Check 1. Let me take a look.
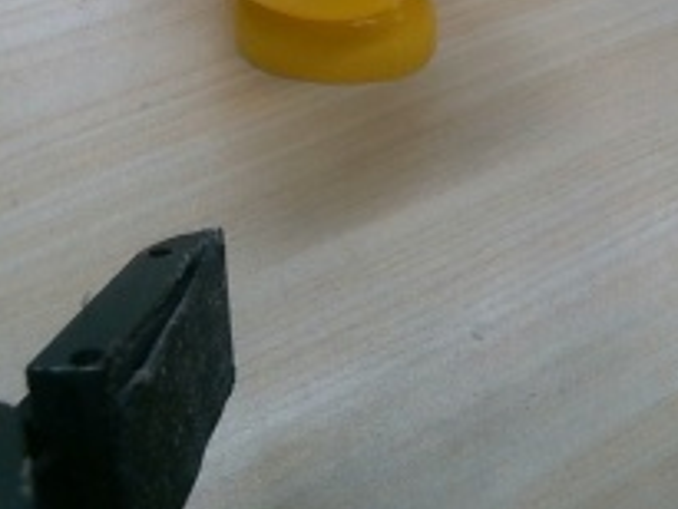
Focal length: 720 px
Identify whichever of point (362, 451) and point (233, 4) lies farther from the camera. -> point (233, 4)
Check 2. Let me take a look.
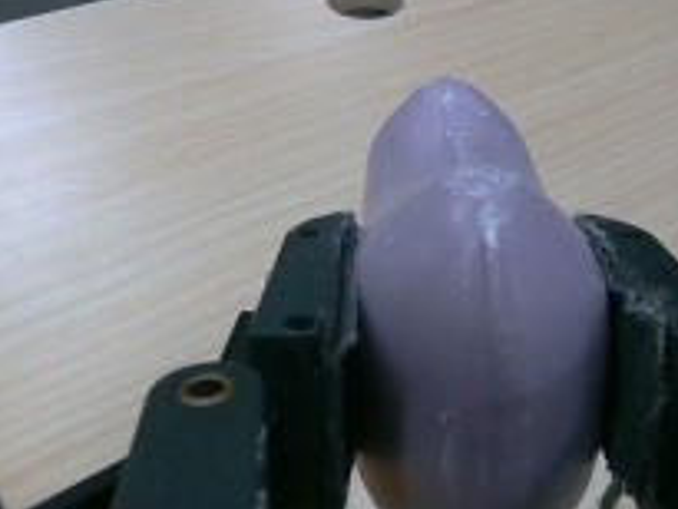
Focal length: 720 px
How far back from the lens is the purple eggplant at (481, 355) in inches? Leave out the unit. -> 2.8
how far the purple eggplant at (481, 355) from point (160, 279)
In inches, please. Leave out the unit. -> 9.3
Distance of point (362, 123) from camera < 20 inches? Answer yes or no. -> Yes.
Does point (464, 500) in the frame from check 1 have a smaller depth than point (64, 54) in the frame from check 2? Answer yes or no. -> Yes.
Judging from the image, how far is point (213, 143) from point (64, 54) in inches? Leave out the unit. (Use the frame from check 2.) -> 4.8
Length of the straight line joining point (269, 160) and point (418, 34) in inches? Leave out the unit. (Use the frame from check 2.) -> 5.9
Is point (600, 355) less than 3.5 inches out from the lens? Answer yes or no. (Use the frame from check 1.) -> No.
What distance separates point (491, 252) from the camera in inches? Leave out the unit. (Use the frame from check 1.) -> 5.9
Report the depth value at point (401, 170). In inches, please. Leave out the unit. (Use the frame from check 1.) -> 6.4
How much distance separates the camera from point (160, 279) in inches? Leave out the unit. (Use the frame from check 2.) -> 11.5
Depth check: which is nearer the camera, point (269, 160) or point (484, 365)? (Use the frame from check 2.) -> point (484, 365)
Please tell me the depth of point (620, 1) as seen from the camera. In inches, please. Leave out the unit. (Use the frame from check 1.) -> 7.6
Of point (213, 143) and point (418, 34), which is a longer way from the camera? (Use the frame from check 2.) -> point (418, 34)
